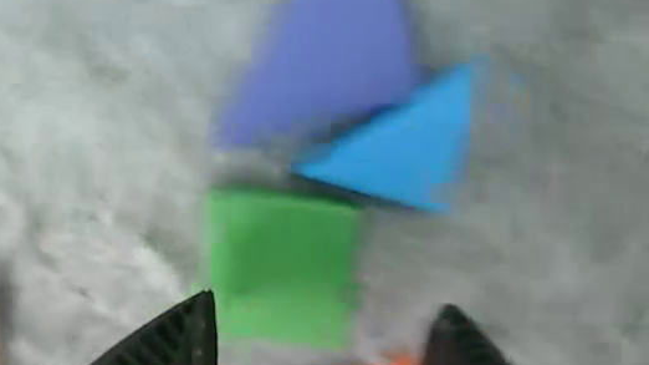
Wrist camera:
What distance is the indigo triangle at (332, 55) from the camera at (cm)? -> 12.2 cm.
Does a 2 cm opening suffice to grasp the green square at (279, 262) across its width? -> No.
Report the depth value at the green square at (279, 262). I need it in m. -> 0.132 m.
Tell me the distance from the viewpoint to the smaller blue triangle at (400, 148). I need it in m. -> 0.127 m.
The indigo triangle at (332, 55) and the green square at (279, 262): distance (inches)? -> 1.9 in.
